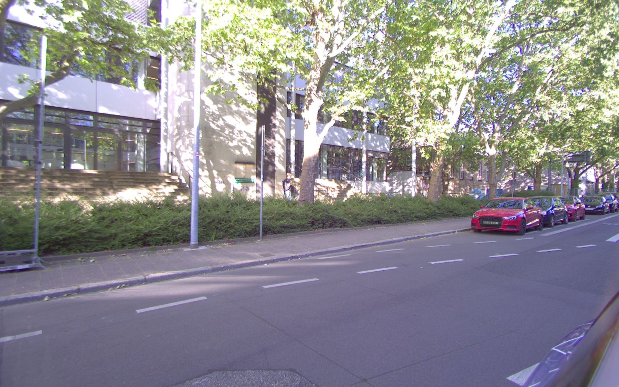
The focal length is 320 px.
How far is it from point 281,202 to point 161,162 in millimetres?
8333

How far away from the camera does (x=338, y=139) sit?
2966 centimetres

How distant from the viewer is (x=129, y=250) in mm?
7208

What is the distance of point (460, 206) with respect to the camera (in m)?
18.5

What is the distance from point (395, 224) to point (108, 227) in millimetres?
10473

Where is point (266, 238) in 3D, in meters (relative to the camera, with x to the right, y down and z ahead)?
(-1.16, 1.38, 9.50)

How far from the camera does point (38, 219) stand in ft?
19.3

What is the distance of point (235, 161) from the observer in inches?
698

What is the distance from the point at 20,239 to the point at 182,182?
10517 millimetres

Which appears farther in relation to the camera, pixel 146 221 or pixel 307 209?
pixel 307 209

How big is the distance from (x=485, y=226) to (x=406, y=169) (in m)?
31.9

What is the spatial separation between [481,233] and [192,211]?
10.6m

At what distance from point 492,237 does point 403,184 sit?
1318 inches

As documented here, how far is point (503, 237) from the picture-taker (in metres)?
11.0

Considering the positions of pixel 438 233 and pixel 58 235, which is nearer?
pixel 58 235

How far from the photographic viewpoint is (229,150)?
17463mm

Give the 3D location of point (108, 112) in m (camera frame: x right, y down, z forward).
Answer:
(-11.04, -4.17, 17.95)

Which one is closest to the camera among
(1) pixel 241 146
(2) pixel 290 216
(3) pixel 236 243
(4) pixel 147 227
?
(4) pixel 147 227

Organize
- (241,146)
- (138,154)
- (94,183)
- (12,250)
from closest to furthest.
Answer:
(12,250) → (94,183) → (241,146) → (138,154)

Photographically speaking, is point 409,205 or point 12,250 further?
point 409,205

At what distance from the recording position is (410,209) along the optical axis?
1461 cm

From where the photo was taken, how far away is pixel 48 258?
248 inches

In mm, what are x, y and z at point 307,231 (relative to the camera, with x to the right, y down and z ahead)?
(75, 1312, 10585)
